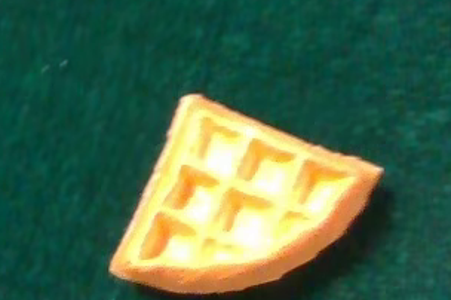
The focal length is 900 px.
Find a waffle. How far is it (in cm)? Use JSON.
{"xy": [244, 199], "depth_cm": 36.5}
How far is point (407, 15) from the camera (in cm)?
41.4
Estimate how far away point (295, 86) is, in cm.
40.9
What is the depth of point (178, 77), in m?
0.415
